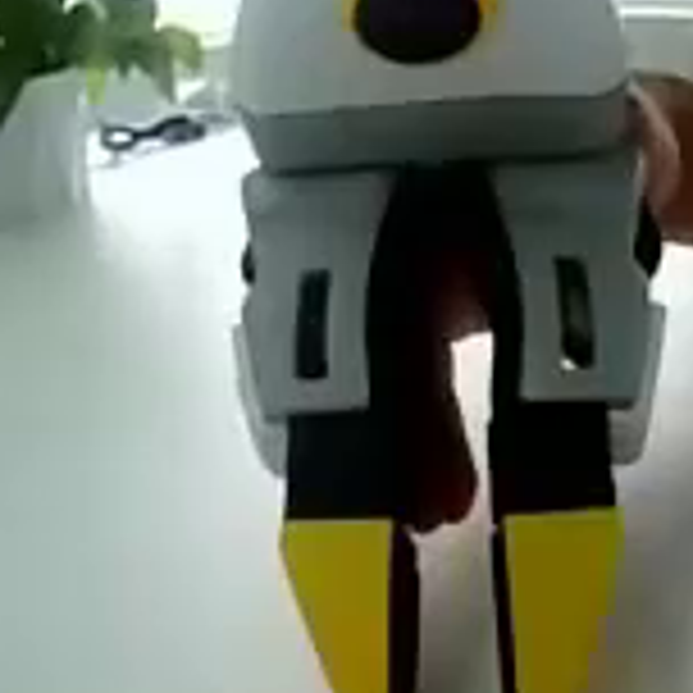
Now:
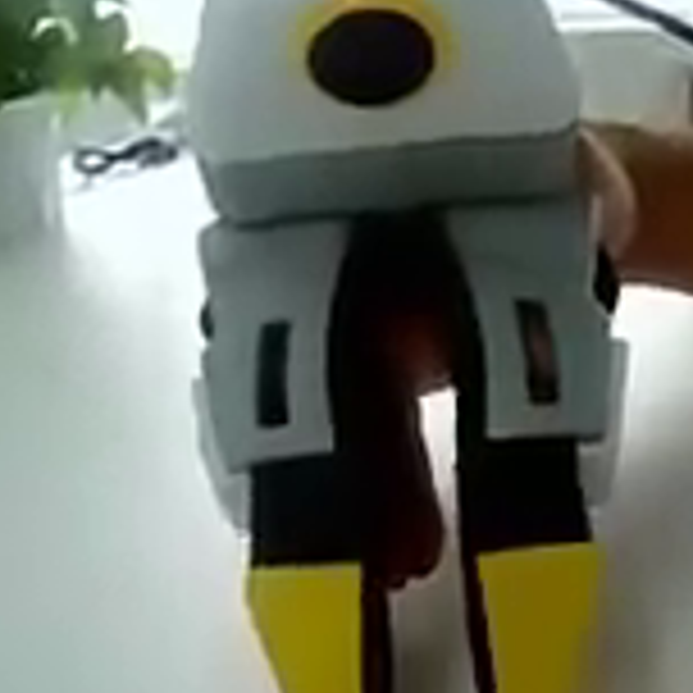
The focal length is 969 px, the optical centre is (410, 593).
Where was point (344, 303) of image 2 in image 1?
[384, 256]
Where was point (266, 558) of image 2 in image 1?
[300, 511]
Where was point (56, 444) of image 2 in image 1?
[83, 416]
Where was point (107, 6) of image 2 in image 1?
out of view
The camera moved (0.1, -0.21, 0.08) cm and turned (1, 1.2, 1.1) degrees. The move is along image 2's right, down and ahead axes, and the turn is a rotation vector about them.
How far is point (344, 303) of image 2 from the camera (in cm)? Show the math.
Same point in image 1: (384, 256)
Lens distortion: too large to triangulate
Depth ~ 19.4 cm
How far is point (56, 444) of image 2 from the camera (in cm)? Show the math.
Same point in image 1: (83, 416)
Lens distortion: too large to triangulate
Depth ~ 33.9 cm
